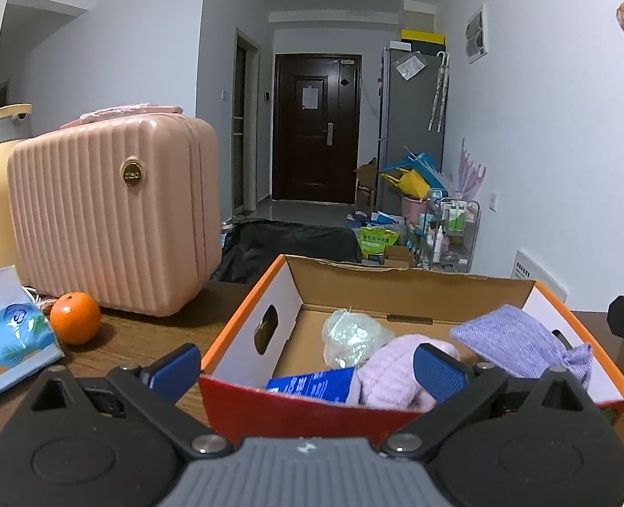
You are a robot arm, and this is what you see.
Operator: How far from the camera would you say pixel (56, 281) is? Report lengths in millimeters.
Robot: 354
Operator: Tell me the distance between pixel (56, 281) and pixel (163, 270). Report lengths in millimeters.
Robot: 190
Operator: Next: pixel (455, 11) or pixel (163, 270), which is closer to the camera?
Robot: pixel (163, 270)
Operator: Depth of pixel (60, 282) from the viewer? Report lengths in millimeters.
Robot: 354
Operator: Assess if pixel (519, 333) is at a larger distance from the camera than pixel (72, 383). Answer yes or no.
Robot: yes
Operator: please estimate depth for pixel (298, 423)
Report lengths in millimeters.
Robot: 187
Operator: Any idea how far pixel (519, 333) is from pixel (298, 423)? Report lengths in millimeters.
Robot: 199
